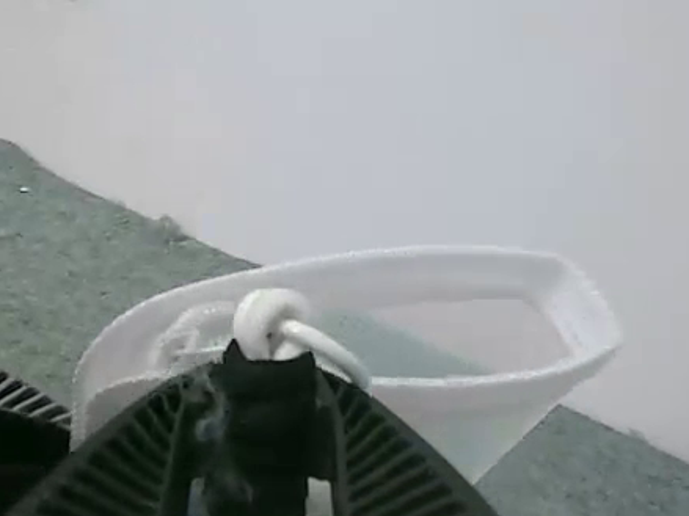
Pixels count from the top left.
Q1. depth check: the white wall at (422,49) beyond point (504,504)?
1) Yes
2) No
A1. 1

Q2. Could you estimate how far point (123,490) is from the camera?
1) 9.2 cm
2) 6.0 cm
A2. 1

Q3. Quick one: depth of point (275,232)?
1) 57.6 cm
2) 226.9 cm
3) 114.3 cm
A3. 1

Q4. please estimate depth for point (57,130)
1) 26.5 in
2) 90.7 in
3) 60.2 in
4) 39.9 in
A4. 1

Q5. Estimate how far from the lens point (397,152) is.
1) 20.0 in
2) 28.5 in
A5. 1

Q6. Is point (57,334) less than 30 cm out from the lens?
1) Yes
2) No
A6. 2

